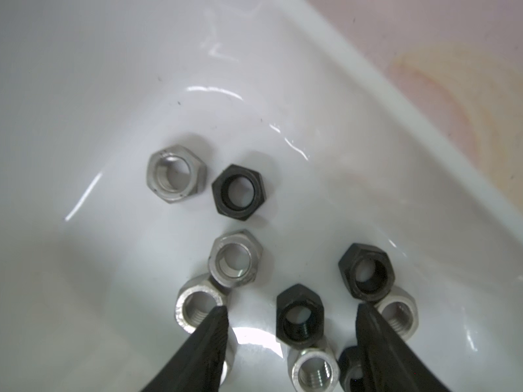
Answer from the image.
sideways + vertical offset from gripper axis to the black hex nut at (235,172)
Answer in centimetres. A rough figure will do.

3 left / 5 up

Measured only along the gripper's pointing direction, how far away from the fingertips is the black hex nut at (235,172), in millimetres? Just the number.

36

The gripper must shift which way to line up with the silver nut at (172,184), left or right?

left

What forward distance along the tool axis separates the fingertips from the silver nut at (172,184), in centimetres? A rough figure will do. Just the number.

4

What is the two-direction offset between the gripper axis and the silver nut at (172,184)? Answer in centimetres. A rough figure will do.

6 left / 4 up

